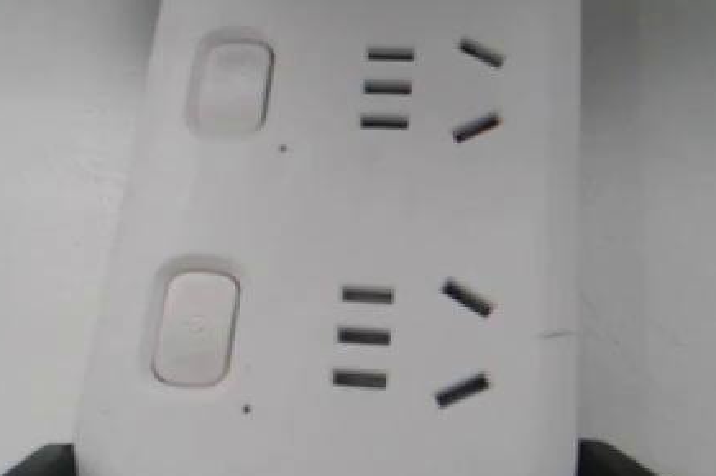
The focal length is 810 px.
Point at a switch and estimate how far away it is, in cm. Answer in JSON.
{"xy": [194, 342], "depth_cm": 11.7}
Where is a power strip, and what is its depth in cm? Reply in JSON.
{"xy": [329, 391], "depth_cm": 11.2}
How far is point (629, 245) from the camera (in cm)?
14.9
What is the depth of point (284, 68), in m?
0.132
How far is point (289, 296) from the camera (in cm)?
11.8
